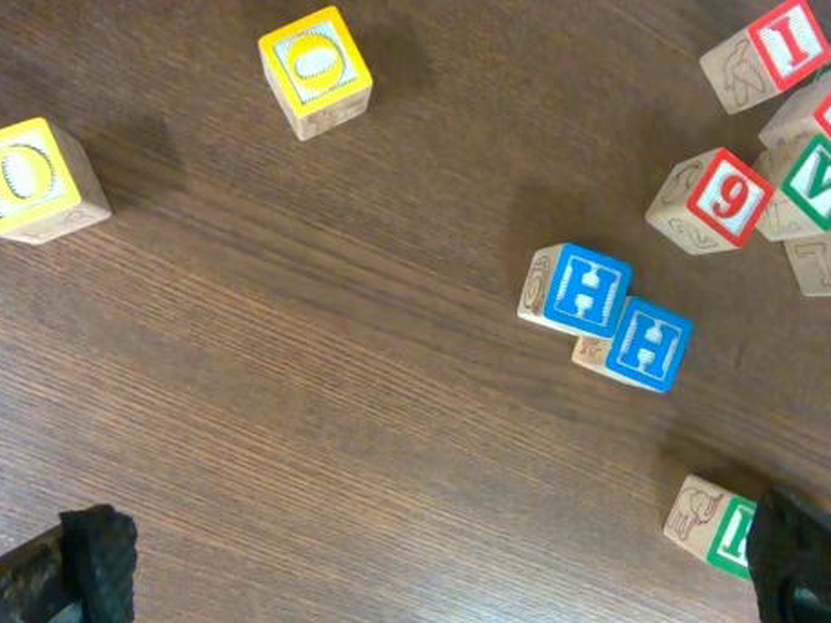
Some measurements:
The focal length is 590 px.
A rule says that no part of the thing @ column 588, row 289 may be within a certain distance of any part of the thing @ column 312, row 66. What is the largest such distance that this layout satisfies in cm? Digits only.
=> 9.0
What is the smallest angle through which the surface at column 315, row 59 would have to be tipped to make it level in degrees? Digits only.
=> 1
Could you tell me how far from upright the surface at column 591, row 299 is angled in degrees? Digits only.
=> 89
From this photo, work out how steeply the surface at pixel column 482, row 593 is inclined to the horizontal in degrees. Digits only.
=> 0
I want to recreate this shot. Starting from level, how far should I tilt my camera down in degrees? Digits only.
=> 81
